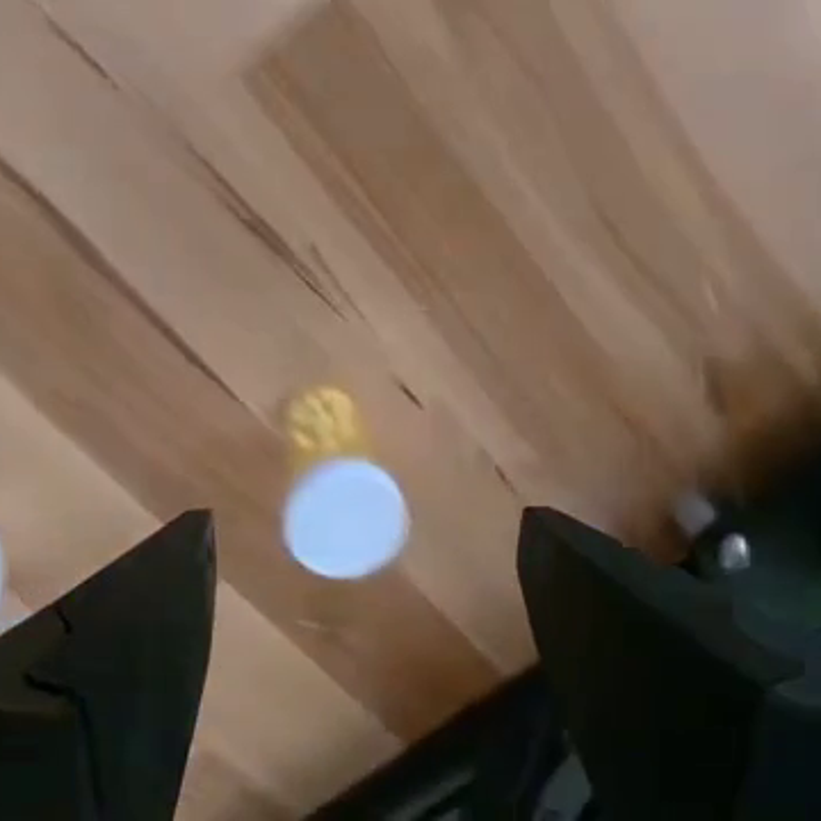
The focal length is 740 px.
How far off are the gripper fingertips from the small white-capped bottle near <343, 511>? Reply in plain English.
Answer:
The distance from the fingertips to the small white-capped bottle near <343, 511> is 2 in.
